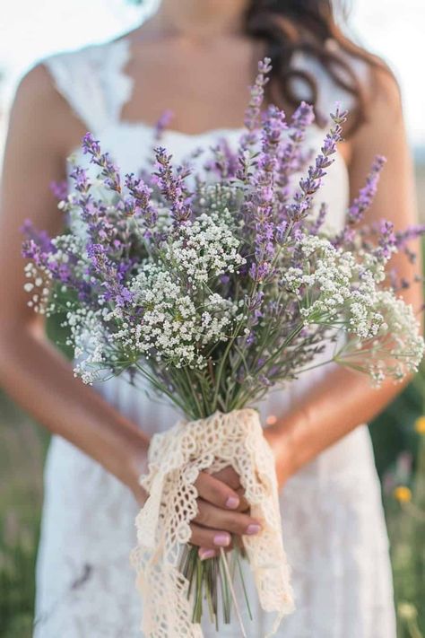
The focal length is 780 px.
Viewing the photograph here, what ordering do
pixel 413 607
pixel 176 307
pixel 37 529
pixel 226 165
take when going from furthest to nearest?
pixel 37 529, pixel 413 607, pixel 226 165, pixel 176 307

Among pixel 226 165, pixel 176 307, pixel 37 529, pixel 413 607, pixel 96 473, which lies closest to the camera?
pixel 176 307

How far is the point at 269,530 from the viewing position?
4.42ft

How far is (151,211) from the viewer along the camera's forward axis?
1100mm

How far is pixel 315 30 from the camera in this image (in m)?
2.20

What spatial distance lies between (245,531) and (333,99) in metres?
1.22

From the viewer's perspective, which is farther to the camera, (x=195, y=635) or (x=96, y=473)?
(x=96, y=473)

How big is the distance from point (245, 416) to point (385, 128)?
0.94m

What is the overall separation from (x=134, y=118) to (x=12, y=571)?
2035 mm

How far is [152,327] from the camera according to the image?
1122 mm

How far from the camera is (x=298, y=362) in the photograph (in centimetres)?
132

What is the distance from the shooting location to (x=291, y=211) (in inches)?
41.8

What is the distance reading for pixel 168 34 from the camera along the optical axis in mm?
2221

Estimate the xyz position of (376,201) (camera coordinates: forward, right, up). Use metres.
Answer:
(1.88, 0.40, 0.28)

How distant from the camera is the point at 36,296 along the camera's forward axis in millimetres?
1245

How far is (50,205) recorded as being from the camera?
1.92 meters

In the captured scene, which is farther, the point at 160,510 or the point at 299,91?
the point at 299,91

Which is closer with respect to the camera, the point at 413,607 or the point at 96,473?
the point at 96,473

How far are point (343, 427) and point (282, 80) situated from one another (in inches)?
36.5

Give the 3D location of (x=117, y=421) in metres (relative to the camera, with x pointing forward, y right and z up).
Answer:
(1.67, -0.20, -0.22)

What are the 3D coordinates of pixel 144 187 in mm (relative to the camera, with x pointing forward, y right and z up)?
(1070, -93, 182)

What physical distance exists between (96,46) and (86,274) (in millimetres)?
1177

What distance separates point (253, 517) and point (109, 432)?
1.34 feet
